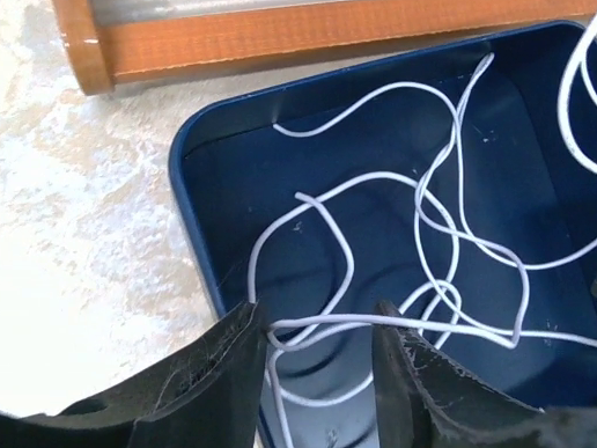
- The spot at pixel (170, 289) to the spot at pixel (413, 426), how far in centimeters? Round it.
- 16cm.
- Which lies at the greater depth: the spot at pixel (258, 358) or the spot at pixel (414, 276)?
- The spot at pixel (414, 276).
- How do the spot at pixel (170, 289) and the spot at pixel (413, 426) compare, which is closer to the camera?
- The spot at pixel (413, 426).
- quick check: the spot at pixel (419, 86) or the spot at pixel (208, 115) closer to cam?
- The spot at pixel (208, 115).
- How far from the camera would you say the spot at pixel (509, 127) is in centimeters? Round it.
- 25cm.
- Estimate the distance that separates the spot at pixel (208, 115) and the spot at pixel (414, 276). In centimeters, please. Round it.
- 12cm.
